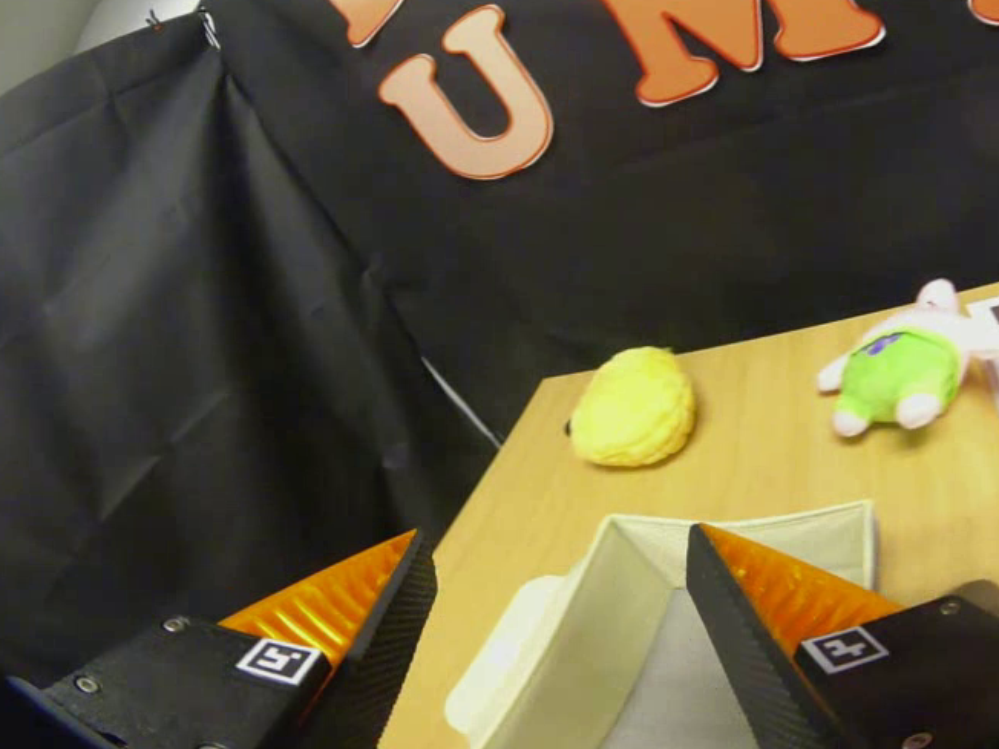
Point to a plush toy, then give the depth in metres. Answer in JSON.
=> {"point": [912, 362], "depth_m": 0.361}
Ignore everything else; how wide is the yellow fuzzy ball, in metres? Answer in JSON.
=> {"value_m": 0.145}
